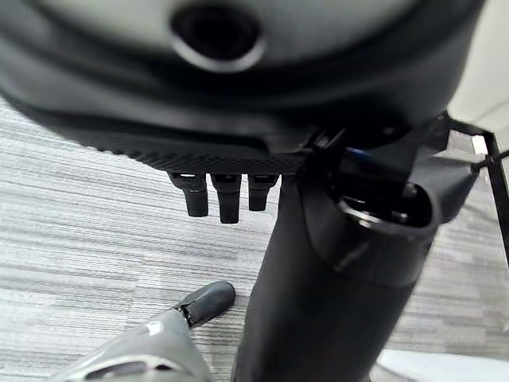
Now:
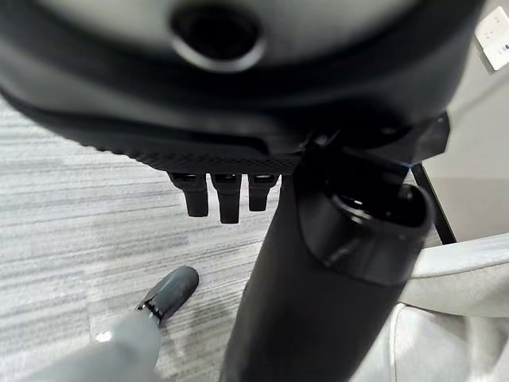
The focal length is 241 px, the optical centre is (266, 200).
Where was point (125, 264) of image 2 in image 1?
[178, 260]
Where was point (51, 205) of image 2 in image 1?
[139, 188]
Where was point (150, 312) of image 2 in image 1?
[184, 317]
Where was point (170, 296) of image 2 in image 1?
[205, 307]
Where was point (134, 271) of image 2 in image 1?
[183, 269]
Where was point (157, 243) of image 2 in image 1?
[210, 251]
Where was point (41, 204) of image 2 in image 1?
[132, 185]
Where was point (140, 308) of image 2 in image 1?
[177, 307]
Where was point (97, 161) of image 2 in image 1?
hidden
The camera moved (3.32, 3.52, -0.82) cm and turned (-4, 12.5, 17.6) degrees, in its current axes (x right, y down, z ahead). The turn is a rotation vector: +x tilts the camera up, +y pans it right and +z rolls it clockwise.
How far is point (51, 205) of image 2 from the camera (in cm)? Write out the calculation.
Same point in image 1: (139, 188)
Lens distortion: small
With the camera's turn undone = (139, 188) rotated by (4, -12.5, -17.6) degrees = (63, 222)
Disparity in y = 222 - 205 = 17 px
Pixels from centre = 222 - 200 = 22 px
Depth = (focal length * move down - pixels from centre * move ahead) / disparity = (241 * 3.52 - 22 * (-0.82)) / 17 = (848.32 - (-18.04)) / 17 = 866.36 / 17 = 51.0 cm
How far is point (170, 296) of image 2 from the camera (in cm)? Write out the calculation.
Same point in image 1: (205, 307)
Lens distortion: small
With the camera's turn undone = (205, 307) rotated by (4, -12.5, -17.6) degrees = (184, 316)
Disparity in y = 316 - 296 = 20 px
Pixels from centre = 316 - 200 = 116 px
Depth = (focal length * move down - pixels from centre * move ahead) / disparity = (241 * 3.52 - 116 * (-0.82)) / 20 = (848.32 - (-95.12)) / 20 = 943.44 / 20 = 47.2 cm
